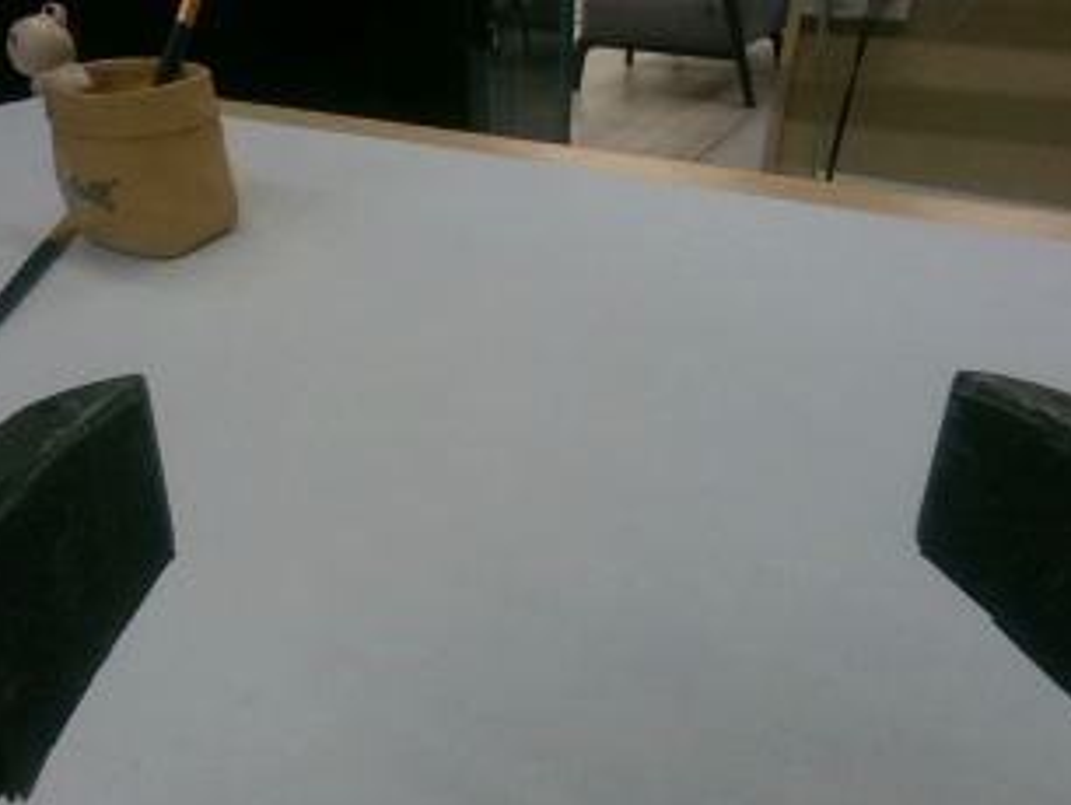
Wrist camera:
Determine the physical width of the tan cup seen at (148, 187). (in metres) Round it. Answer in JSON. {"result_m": 0.08}
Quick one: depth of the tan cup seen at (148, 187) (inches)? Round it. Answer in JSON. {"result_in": 14}
